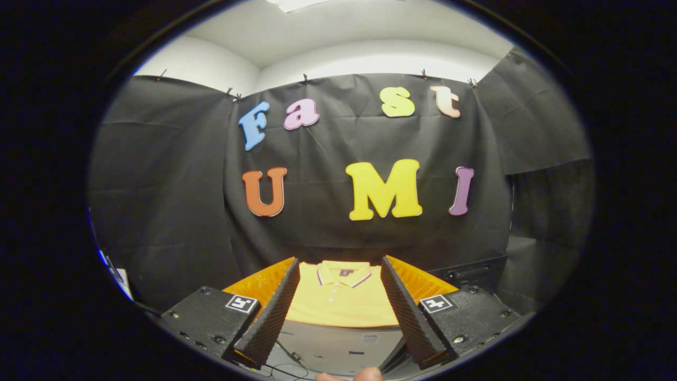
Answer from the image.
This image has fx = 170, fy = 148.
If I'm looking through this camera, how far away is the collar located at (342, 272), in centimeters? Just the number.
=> 45.8
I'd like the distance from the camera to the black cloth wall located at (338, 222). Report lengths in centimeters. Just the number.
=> 85.2
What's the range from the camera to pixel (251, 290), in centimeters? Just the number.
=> 8.1
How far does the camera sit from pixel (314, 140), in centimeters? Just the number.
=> 87.5
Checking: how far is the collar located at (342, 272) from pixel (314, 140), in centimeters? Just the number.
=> 73.4
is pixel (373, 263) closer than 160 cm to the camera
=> yep
